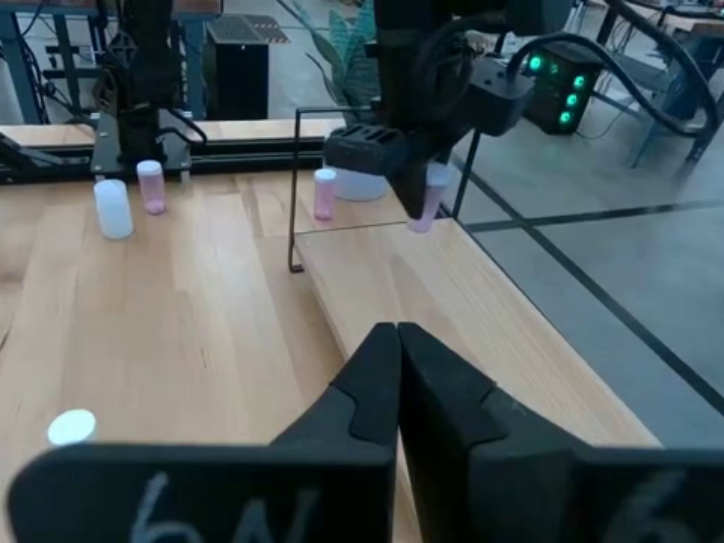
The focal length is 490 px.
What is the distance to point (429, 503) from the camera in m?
0.080

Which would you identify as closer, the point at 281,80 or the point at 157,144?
the point at 157,144

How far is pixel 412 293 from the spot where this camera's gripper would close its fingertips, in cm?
36.1

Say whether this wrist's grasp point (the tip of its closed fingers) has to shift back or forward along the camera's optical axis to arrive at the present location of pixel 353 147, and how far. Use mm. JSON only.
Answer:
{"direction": "forward", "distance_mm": 222}

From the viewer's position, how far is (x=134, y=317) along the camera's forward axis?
457 millimetres

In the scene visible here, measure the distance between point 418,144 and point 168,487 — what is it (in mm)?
351

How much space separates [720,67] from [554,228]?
6.648ft

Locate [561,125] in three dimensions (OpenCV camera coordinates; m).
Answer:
(1.454, -1.064, 3.571)

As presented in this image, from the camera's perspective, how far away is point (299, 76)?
11.206ft

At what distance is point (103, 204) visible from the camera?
1.715 ft

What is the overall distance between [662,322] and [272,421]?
6.776 feet

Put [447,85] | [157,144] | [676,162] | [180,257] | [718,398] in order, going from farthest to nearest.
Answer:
[676,162], [718,398], [157,144], [180,257], [447,85]

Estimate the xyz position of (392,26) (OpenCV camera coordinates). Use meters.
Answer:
(0.021, -0.170, 0.334)

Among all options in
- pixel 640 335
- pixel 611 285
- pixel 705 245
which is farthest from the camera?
pixel 705 245

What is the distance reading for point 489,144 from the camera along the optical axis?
3286 mm

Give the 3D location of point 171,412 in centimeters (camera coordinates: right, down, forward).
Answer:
(-15.2, 11.2, 38.2)

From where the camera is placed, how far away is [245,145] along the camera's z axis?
2.455 feet

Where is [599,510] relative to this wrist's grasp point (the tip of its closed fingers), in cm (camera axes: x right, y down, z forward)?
(1.1, 0.1, -7.3)

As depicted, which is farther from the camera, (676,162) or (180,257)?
(676,162)

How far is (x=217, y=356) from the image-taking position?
0.432 metres

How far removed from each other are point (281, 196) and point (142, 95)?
214 millimetres

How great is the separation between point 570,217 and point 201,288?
8.159ft

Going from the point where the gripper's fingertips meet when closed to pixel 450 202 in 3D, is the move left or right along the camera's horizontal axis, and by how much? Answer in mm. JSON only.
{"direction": "right", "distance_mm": 119}

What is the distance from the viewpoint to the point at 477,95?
1.097 ft

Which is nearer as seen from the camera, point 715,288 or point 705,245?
point 715,288

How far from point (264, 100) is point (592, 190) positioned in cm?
203.2

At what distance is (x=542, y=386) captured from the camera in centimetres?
39.3
